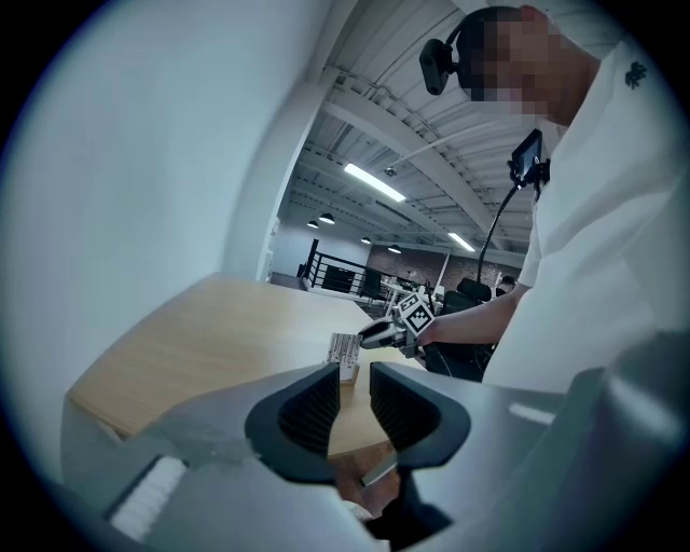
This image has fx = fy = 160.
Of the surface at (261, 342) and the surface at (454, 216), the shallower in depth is the surface at (261, 342).
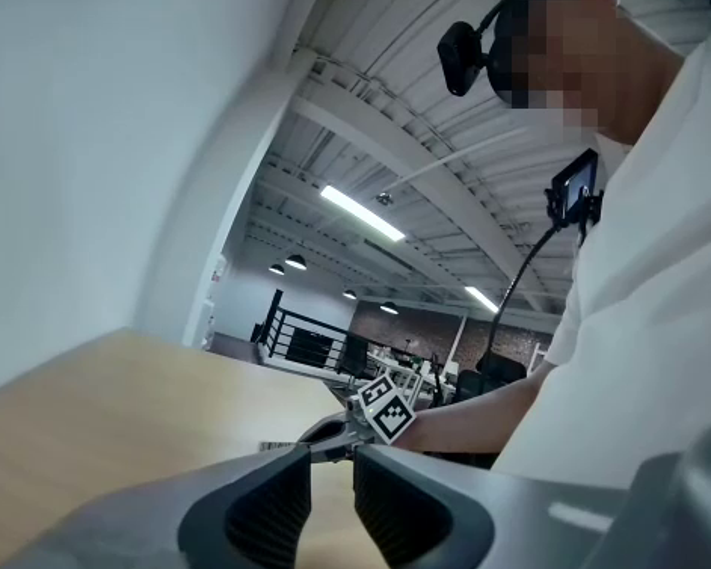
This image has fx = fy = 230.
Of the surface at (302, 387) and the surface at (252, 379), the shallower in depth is the surface at (252, 379).
